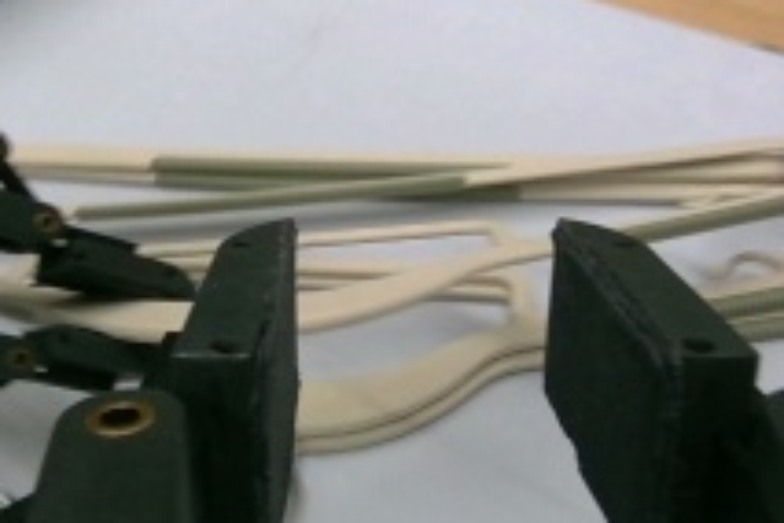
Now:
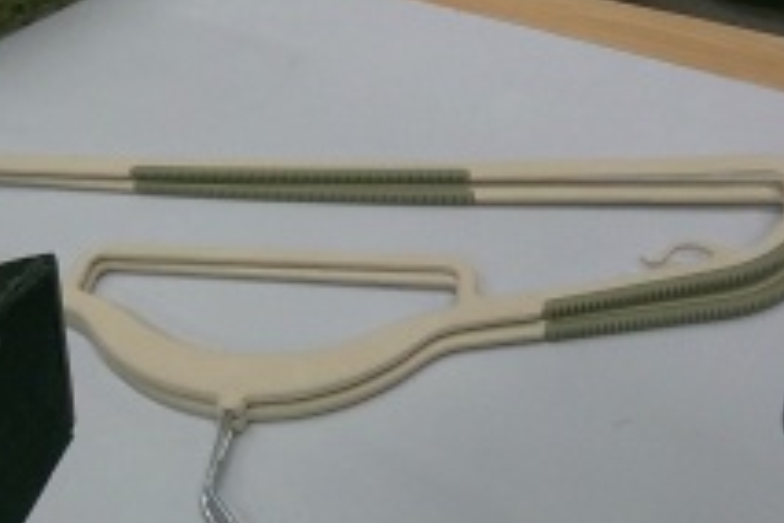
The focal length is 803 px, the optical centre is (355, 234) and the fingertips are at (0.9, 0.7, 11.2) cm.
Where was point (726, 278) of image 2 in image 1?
out of view
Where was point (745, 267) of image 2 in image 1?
out of view
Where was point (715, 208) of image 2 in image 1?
[773, 209]
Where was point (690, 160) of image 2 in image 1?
[748, 155]
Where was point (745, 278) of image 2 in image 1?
out of view
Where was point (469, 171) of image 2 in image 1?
[513, 164]
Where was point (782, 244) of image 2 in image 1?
out of view
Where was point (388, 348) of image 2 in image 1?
[443, 372]
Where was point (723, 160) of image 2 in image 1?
[779, 150]
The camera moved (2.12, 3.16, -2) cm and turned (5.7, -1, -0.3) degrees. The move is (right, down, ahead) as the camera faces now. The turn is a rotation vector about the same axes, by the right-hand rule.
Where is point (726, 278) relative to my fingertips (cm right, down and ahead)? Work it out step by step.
Match in image 1: out of view, so can't triangulate
Depth by eye ≈ 27.7 cm
Right of the camera = (x - centre x) * depth / focal length = (726 - 355) * 27.7 / 803 = 12.8 cm
Down from the camera = (y - centre y) * depth / focal length = (278 - 234) * 27.7 / 803 = 1.5 cm
Offset = (right, down, depth) - fingertips = (12.8, 1.5, 27.7) - (0.9, 0.7, 11.2) = (11.9, 0.8, 16.5) cm
Between the fingers? no
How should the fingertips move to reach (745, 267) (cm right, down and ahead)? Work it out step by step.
Match in image 1: out of view, so can't triangulate
Depth by eye ≈ 27.9 cm
Right of the camera = (x - centre x) * depth / focal length = (745 - 355) * 27.9 / 803 = 13.6 cm
Down from the camera = (y - centre y) * depth / focal length = (267 - 234) * 27.9 / 803 = 1.1 cm
Offset = (right, down, depth) - fingertips = (13.6, 1.1, 27.9) - (0.9, 0.7, 11.2) = (12.7, 0.4, 16.7) cm
Between the fingers? no
